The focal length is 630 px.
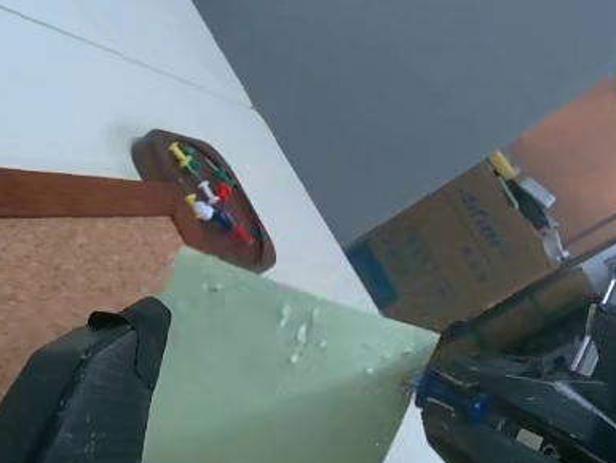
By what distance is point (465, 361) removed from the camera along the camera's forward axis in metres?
0.11

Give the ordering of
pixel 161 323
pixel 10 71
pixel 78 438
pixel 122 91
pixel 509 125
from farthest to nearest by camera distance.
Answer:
1. pixel 509 125
2. pixel 122 91
3. pixel 10 71
4. pixel 161 323
5. pixel 78 438

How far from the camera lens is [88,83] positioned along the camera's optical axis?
12.96 inches

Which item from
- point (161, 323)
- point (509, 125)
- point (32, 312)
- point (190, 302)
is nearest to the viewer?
point (161, 323)

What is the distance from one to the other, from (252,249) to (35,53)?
145mm

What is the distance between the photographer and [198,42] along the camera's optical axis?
557 millimetres

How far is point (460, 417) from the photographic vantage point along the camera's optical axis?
4.22 inches

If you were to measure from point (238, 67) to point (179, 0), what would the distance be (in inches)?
6.16

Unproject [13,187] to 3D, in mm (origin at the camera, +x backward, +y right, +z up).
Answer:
(-206, -94, 14)

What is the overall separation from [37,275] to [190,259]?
3.29 inches

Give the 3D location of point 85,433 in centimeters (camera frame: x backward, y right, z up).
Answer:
(-6.8, -2.4, -2.2)

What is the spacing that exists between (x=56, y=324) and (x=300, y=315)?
0.317 ft

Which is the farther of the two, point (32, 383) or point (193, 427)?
point (193, 427)

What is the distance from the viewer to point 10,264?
0.19 meters

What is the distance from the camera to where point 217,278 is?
12.6 cm

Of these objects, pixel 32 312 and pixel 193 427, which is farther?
pixel 32 312

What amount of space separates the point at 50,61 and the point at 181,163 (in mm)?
78

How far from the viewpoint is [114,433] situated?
78mm

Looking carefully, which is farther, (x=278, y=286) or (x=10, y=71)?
(x=10, y=71)

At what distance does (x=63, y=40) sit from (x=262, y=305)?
0.864ft

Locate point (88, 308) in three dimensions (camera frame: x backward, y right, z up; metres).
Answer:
(-0.205, -0.071, -0.025)

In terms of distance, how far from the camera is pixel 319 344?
12.8 cm

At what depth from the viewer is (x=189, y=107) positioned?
441mm
